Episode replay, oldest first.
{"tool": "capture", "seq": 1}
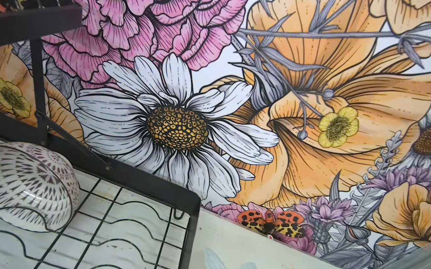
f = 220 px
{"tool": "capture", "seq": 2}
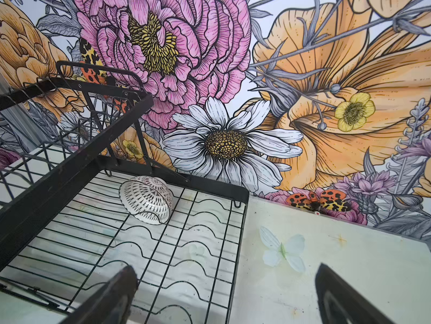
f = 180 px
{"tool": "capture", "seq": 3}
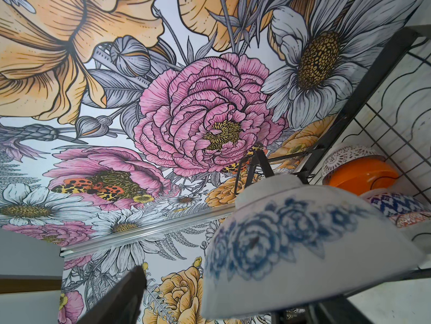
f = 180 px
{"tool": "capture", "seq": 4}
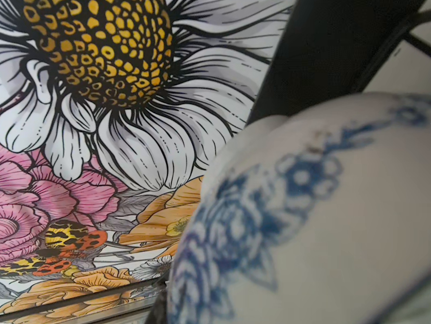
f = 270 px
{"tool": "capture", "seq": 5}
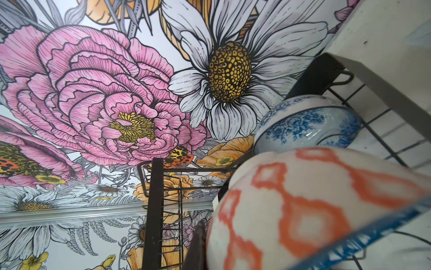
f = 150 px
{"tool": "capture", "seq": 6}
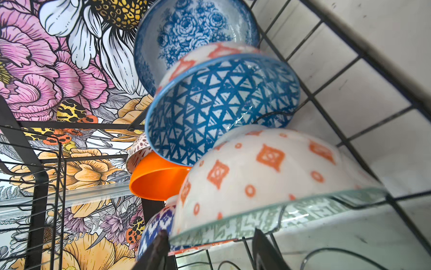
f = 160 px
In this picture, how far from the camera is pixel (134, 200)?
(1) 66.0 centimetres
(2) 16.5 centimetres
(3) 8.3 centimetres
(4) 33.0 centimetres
1
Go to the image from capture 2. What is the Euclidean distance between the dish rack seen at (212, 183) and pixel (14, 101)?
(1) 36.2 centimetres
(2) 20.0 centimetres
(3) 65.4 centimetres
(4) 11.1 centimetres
1
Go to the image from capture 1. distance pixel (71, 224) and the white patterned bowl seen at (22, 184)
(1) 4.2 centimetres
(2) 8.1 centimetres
2
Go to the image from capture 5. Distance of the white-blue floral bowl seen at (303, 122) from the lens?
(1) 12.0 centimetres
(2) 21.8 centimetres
2
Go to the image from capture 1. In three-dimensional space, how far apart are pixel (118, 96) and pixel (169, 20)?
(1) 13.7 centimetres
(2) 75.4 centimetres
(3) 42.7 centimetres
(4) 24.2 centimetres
1
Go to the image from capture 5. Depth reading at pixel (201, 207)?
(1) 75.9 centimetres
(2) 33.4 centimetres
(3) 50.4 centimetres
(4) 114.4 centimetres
1
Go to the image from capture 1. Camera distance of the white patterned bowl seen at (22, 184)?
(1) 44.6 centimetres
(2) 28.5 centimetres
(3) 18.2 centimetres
2
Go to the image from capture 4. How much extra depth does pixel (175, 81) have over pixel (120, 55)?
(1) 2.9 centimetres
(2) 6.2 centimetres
1
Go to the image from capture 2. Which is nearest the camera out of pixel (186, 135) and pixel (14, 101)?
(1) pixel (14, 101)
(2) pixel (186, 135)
1
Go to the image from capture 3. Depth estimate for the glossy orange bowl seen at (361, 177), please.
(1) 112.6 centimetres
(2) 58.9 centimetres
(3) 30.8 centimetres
3
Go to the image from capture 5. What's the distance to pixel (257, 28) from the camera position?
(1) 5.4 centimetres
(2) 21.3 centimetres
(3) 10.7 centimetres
2
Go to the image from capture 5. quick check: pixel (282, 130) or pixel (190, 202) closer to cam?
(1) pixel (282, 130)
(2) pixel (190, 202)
1
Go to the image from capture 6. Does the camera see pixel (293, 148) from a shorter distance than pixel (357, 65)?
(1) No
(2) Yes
2
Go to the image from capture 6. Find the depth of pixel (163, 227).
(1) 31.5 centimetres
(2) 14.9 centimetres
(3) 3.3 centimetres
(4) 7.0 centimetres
2
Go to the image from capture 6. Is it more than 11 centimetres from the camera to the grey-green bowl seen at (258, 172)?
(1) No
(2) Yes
1
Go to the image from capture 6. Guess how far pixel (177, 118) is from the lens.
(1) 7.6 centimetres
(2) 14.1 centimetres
2
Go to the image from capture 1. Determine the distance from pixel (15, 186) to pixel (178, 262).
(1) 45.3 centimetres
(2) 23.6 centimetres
2
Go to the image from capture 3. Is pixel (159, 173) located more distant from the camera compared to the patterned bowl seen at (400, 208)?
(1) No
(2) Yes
2
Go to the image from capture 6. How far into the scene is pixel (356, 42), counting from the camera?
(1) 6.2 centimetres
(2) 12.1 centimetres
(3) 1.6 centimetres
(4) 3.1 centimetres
2
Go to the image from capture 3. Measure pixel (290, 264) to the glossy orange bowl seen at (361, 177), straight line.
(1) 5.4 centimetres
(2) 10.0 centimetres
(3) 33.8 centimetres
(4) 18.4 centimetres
3
